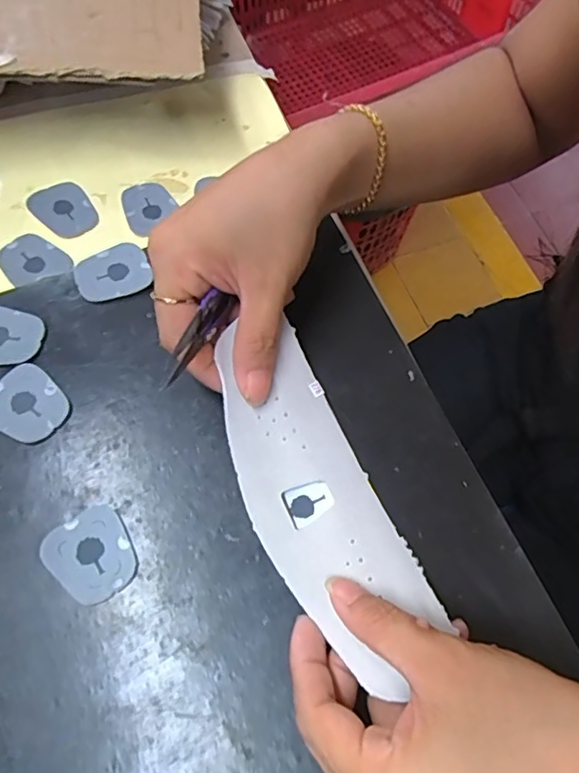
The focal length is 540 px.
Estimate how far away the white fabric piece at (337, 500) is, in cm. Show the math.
Opposite edges: (217, 339), (408, 696)
True size ~ 18.6 cm
Size in pixels = sqrt((408 - 217)**2 + (696 - 339)**2) = 405 px
Distance = focal length * true size / size in pixels = 540 * 18.6 / 405 = 24.8 cm
